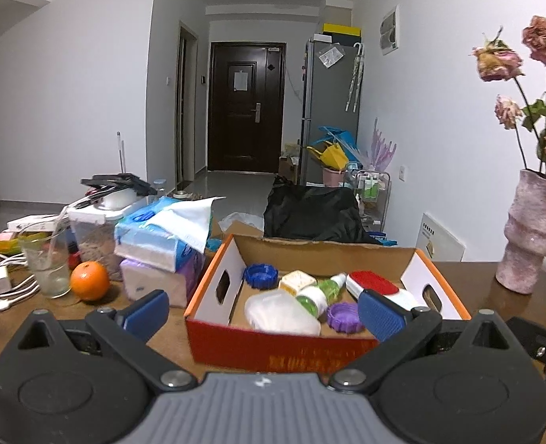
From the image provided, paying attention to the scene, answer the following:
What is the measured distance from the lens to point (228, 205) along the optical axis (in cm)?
313.3

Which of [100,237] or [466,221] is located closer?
[100,237]

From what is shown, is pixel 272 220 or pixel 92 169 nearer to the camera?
pixel 272 220

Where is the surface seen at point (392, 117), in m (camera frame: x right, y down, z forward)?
(0.844, -0.729, 1.888)

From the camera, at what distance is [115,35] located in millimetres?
2016

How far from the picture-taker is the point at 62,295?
1.232ft

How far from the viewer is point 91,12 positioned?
6.224ft

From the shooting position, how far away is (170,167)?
3.162m

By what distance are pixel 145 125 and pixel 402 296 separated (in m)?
2.548

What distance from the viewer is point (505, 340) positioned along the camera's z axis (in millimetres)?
68

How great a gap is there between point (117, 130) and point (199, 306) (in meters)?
2.585

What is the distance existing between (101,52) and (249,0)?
7.910ft

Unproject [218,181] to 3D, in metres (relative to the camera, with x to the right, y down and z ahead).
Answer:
(-0.755, -0.559, 4.039)

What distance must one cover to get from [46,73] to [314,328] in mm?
3339

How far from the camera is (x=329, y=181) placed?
257.7 cm

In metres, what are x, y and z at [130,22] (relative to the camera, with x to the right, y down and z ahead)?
(-1.263, -1.784, 1.981)

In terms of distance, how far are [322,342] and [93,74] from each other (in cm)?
292.2

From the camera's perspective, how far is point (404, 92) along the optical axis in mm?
1656

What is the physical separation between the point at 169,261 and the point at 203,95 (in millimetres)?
4312

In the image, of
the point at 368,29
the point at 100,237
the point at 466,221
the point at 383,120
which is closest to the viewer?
the point at 100,237

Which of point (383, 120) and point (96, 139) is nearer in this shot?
point (383, 120)

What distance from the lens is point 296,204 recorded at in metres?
1.506

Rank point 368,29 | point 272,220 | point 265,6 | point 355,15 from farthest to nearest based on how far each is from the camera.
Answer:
1. point 265,6
2. point 355,15
3. point 368,29
4. point 272,220
